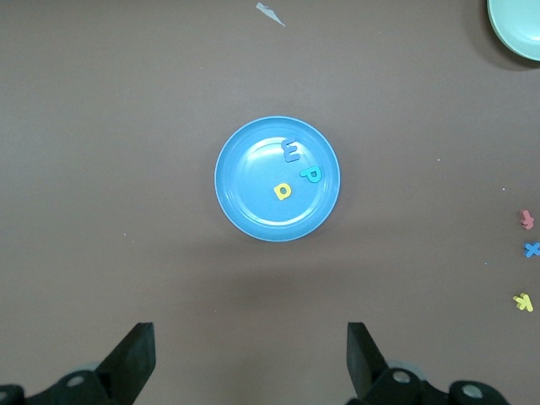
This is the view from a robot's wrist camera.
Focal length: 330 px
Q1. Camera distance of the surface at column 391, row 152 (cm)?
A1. 53.2 centimeters

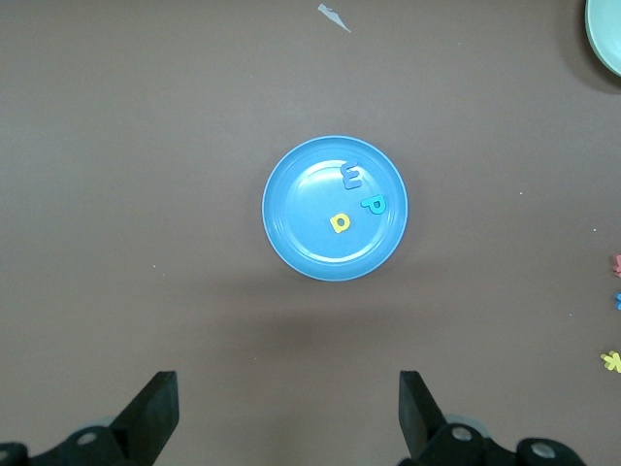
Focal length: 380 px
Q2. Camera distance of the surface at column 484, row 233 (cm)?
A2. 53.8 centimeters

